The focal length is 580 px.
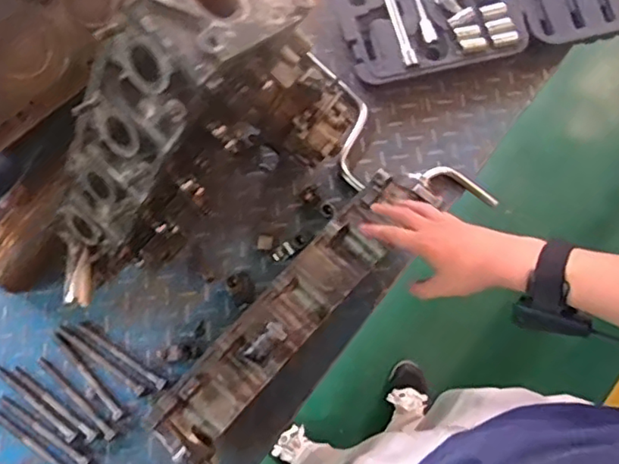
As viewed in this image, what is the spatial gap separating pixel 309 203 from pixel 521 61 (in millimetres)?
410

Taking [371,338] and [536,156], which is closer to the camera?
[371,338]

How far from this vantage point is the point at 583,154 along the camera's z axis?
1.787m

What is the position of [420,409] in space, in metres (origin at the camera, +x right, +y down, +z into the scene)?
(0.265, 0.423, 1.414)

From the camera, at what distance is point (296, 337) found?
68.4 cm

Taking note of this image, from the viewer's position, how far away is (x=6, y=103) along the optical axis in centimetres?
59.5

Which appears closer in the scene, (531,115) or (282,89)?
(282,89)

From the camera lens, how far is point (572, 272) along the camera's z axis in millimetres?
537

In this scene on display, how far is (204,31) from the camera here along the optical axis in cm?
45.3

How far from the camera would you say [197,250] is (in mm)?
827

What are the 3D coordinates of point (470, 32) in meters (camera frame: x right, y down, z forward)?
(0.247, -0.308, 0.898)

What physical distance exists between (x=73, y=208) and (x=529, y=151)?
1.460 metres

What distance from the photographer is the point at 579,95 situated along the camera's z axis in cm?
171.3

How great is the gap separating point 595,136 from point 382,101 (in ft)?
3.750

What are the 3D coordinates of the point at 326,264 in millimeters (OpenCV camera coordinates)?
(20, 39, 707)

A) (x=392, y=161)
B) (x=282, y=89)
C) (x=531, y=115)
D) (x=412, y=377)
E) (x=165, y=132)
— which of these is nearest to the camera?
(x=165, y=132)

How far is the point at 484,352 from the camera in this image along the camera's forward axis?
147.8 cm

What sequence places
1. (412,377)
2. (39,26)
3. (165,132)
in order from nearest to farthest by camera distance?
(165,132) < (39,26) < (412,377)

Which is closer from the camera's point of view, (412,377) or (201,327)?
(201,327)

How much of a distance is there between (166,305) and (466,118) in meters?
0.542

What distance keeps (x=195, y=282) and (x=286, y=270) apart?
169 millimetres

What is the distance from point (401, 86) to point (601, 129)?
3.733 ft

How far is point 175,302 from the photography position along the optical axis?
80.5 centimetres
